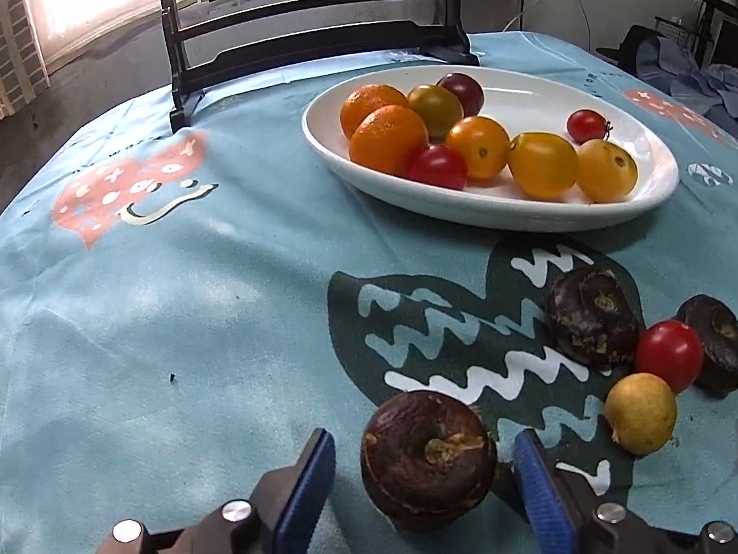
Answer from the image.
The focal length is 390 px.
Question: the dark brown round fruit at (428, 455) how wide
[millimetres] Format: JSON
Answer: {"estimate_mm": 39}

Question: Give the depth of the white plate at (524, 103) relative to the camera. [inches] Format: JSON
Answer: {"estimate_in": 11.8}

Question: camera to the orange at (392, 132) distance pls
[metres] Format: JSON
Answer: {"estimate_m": 0.181}

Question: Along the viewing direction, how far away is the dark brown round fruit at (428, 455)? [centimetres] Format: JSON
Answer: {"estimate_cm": 10.8}

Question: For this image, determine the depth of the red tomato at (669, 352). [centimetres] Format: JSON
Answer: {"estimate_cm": 12.5}

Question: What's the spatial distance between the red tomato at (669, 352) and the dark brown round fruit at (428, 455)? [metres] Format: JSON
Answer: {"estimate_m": 0.096}

